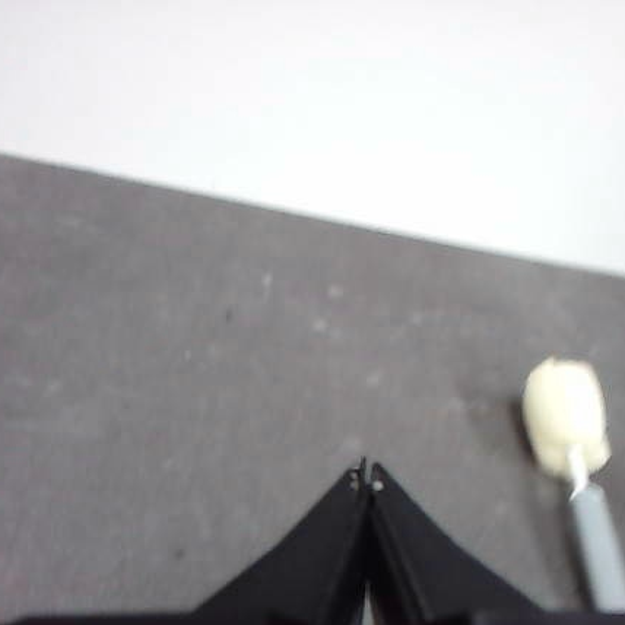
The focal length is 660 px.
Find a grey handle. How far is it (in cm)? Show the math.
Position in the image: (599, 546)
Opposite edges: (581, 555), (618, 545)
Size in the image = sqrt((618 - 581)**2 + (555 - 545)**2) = 38 px
Physical size ~ 2.2 cm
Depth = focal length * physical size / size in the image = 660 * 2.2 / 38 = 38.2 cm
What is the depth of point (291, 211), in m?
0.780
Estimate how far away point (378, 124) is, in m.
0.736
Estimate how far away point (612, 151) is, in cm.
77.4
